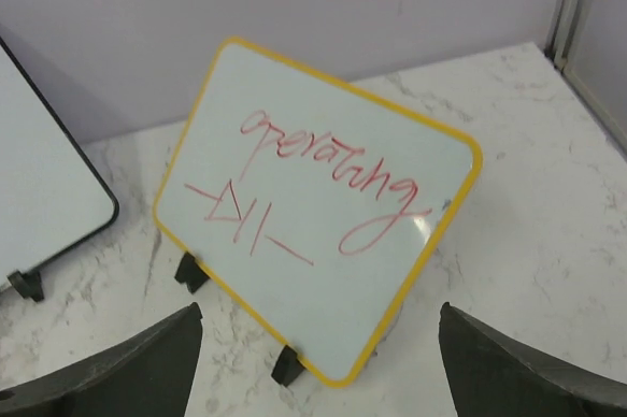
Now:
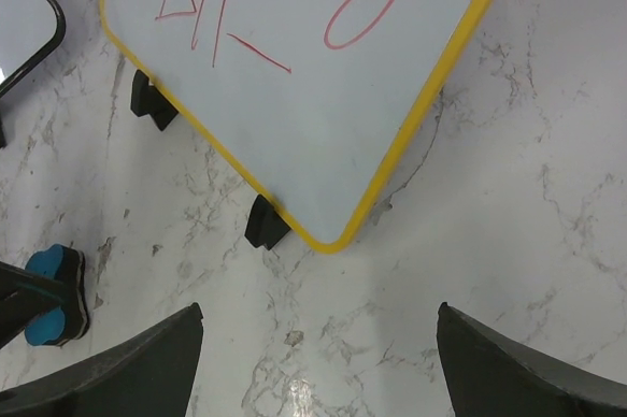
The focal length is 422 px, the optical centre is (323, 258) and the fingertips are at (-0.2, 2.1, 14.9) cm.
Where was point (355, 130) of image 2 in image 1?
[359, 303]
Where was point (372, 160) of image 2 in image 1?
[372, 323]
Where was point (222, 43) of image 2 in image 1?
[260, 241]
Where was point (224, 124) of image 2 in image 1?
[255, 293]
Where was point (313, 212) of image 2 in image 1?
[326, 357]
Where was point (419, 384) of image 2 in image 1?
out of view
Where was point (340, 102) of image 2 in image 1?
[348, 286]
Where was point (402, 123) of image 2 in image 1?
[392, 300]
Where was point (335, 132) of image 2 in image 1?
[344, 304]
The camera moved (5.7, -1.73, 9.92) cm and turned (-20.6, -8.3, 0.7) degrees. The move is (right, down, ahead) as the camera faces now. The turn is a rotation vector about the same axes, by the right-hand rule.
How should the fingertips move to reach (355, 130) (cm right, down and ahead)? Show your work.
Same point in image 1: (359, 303)
Lens distortion: small
Without the rotation = (359, 303) rotated by (20.6, 8.3, -0.7) degrees = (424, 147)
Shift in x = 424 − 355 = 69 px
Pixels from centre = 424 − 323 = 101 px
Depth = (focal length × move right − pixels from centre × move ahead) ÷ shift = (422 × 5.7 − 101 × 9.92) ÷ 69 = (2405.4 − 1001.92) ÷ 69 = 1403.48 ÷ 69 = 20.3 cm
Right of the camera = (x − centre x) × depth ÷ focal length = (355 − 323) × 20.3 ÷ 422 = 1.5 cm
Down from the camera = (y − centre y) × depth ÷ focal length = (130 − 258) × 20.3 ÷ 422 = -6.2 cm
Offset = (right, down, depth) − fingertips = (1.5, -6.2, 20.3) − (-0.2, 2.1, 14.9) = (1.7, -8.3, 5.4) cm
Between the fingers? no
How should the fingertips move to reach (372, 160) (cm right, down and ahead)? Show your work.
Same point in image 1: (372, 323)
Lens distortion: small
Without the rotation = (372, 323) rotated by (20.6, 8.3, -0.7) degrees = (437, 168)
Shift in x = 437 − 372 = 65 px
Pixels from centre = 437 − 323 = 114 px
Depth = (focal length × move right − pixels from centre × move ahead) ÷ shift = (422 × 5.7 − 114 × 9.92) ÷ 65 = (2405.4 − 1130.88) ÷ 65 = 1274.52 ÷ 65 = 19.6 cm
Right of the camera = (x − centre x) × depth ÷ focal length = (372 − 323) × 19.6 ÷ 422 = 2.3 cm
Down from the camera = (y − centre y) × depth ÷ focal length = (160 − 258) × 19.6 ÷ 422 = -4.6 cm
Offset = (right, down, depth) − fingertips = (2.3, -4.6, 19.6) − (-0.2, 2.1, 14.9) = (2.5, -6.7, 4.7) cm
Between the fingers? no
